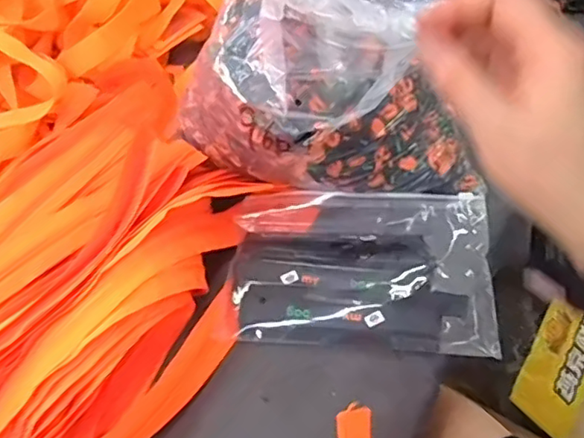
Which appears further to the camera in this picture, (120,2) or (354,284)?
(120,2)

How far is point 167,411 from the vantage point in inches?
15.23

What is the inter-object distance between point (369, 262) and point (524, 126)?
194 millimetres

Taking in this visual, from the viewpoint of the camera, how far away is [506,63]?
0.265 m

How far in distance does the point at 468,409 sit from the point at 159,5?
51.2 centimetres

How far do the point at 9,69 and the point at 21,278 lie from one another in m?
0.268

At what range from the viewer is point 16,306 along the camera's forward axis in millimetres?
388

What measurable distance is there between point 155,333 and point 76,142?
191mm

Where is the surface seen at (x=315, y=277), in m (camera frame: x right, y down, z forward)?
(0.017, 0.043, 0.427)

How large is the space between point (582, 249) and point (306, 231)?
0.739 ft

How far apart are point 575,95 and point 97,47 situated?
1.530ft

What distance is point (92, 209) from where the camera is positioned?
425mm

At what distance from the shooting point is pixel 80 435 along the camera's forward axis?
38.2 cm

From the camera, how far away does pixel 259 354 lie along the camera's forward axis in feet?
1.329

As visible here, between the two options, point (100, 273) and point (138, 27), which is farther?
point (138, 27)

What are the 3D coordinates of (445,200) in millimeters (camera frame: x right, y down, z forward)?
(121, -15, 460)

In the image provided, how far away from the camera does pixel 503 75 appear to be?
265 millimetres

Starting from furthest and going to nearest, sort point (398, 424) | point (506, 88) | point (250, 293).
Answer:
point (250, 293) > point (398, 424) > point (506, 88)

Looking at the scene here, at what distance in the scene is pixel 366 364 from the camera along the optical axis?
40.1cm

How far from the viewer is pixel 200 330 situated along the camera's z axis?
422 millimetres

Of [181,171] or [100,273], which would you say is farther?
[181,171]

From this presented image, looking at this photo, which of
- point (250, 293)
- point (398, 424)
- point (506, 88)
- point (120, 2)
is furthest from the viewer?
point (120, 2)

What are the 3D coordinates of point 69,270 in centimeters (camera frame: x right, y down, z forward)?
(-15.2, 3.5, 39.9)
